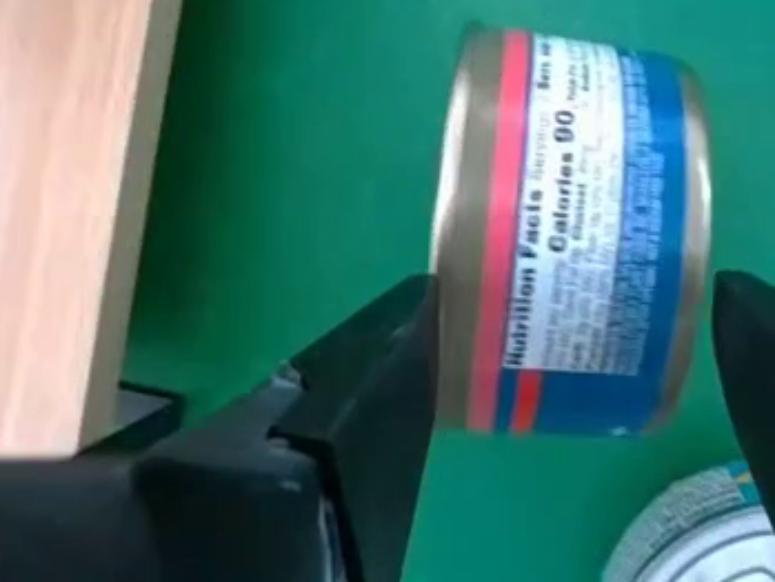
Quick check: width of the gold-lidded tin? About 4.5 centimetres.
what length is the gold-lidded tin About 7.0 centimetres.
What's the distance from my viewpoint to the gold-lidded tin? About 11.8 centimetres.
